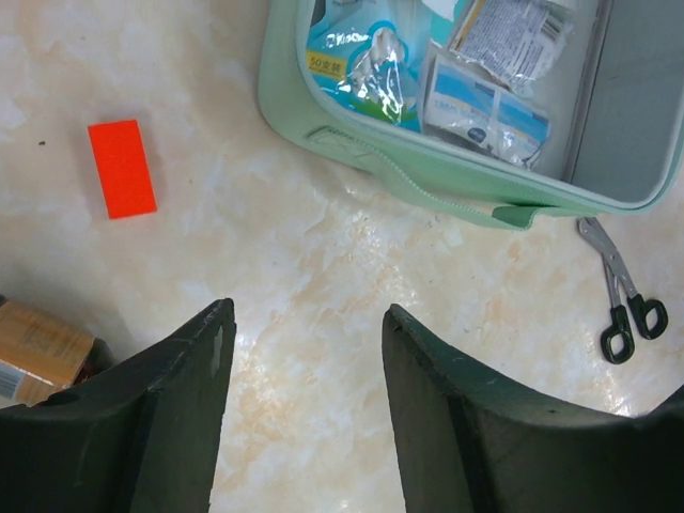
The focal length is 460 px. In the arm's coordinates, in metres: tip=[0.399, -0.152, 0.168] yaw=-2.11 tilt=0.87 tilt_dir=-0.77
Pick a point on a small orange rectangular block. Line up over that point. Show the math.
Small orange rectangular block: pixel (115, 141)
Going straight down, the gripper lands at: (241, 280)
Gap right in the image ≈ -0.071 m
Gap up in the image ≈ 0.076 m
Image right, in the arm's axes = (cos(yaw), sin(yaw)) = (cos(-2.11), sin(-2.11)) = (-0.513, -0.858)
Image up, in the arm's axes = (-sin(yaw), cos(yaw)) = (0.858, -0.513)
Move = gap right * image right + gap up * image up = -0.071 * (-0.513, -0.858) + 0.076 * (0.858, -0.513) = (0.102, 0.022) m
New position = tip + move = (0.399, -0.152) + (0.102, 0.022) = (0.501, -0.130) m
Distance to move = sqrt(0.102^2 + 0.022^2) = 0.104 m
Lined up already (within 0.02 m)? 0.104 >= 0.02, so no
